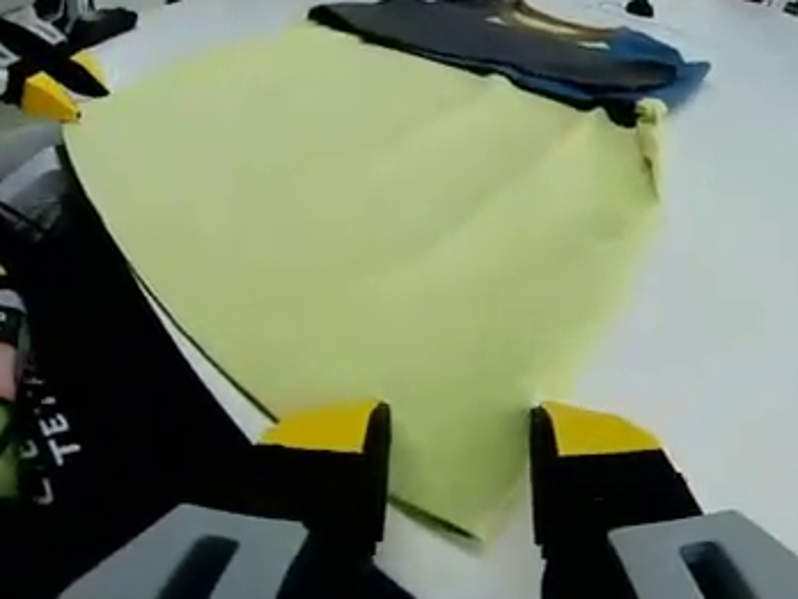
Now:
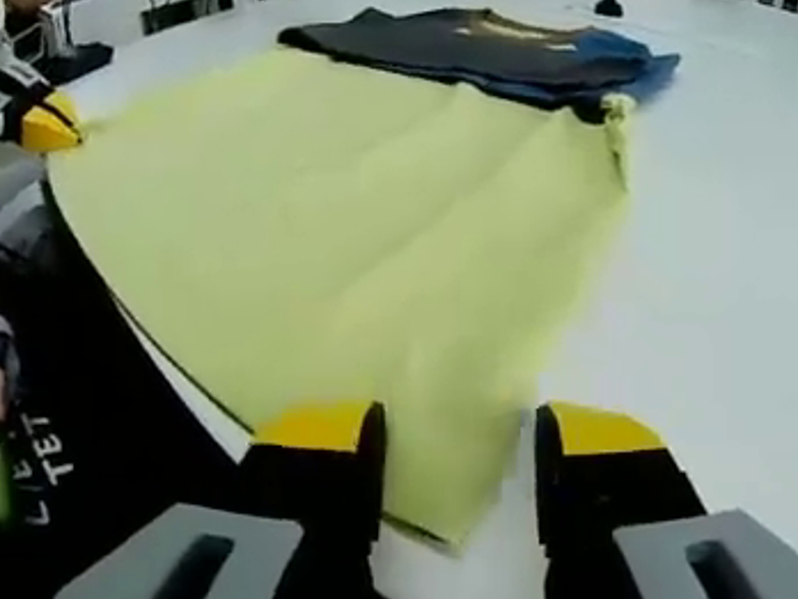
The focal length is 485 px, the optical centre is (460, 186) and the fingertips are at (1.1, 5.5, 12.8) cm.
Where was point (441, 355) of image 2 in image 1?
[472, 353]
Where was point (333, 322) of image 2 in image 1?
[360, 310]
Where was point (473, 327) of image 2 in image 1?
[504, 326]
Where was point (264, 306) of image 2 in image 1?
[291, 291]
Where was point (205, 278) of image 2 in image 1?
[230, 259]
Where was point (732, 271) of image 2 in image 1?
[754, 287]
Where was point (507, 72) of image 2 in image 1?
[540, 67]
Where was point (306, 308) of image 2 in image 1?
[333, 296]
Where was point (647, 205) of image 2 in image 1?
[677, 215]
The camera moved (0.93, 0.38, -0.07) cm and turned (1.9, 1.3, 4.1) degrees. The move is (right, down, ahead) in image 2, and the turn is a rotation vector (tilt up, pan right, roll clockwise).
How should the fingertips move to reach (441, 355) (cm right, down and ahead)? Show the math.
In image 1: (472, 353)
Lens distortion: small
Without the rotation = (472, 353) rotated by (-1.9, -1.3, -4.1) degrees = (474, 370)
Shift in x = 474 - 441 = 33 px
Pixels from centre = 474 - 460 = 14 px
Depth = (focal length × move right - pixels from centre × move ahead) / shift = (485 × 0.93 - 14 × (-0.07)) / 33 = (451.05 - (-0.98)) / 33 = 452.03 / 33 = 13.7 cm
Right of the camera ≈ -0.6 cm
Down from the camera ≈ 5.0 cm
From the fingertips = (right, down, depth) - fingertips = (-0.6, 5.0, 13.7) - (1.1, 5.5, 12.8) = (-1.7, -0.5, 0.9) cm
If I closed now, would that point be between the fingertips? maybe
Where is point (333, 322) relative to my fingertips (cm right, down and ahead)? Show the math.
In image 1: (360, 310)
Lens distortion: too large to triangulate
Depth ≈ 14.8 cm
Right of the camera ≈ -4.1 cm
Down from the camera ≈ 4.4 cm
From the fingertips = (right, down, depth) - fingertips = (-4.1, 4.4, 14.8) - (1.1, 5.5, 12.8) = (-5.2, -1.1, 2.0) cm
If I closed now, would that point be between the fingertips? no
